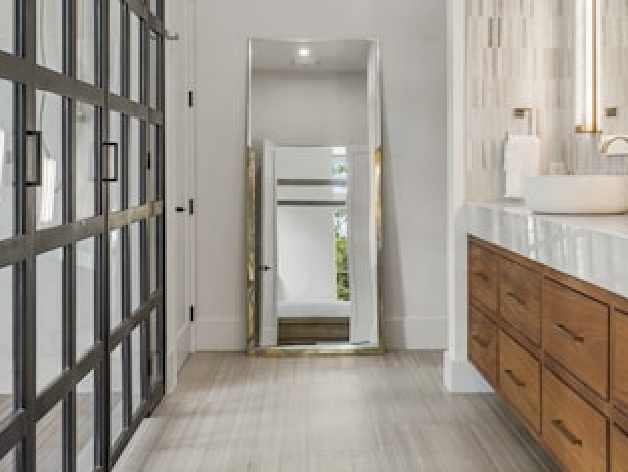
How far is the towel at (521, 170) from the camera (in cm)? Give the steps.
Edge pixels: (520, 134), (520, 199)
Real span ≈ 28.1 cm
Apparent span = 199 − 134 = 65 px
Focal length ≈ 840 px
Depth = focal length × real span / apparent span = 840 × 28.1 / 65 = 363.1 cm
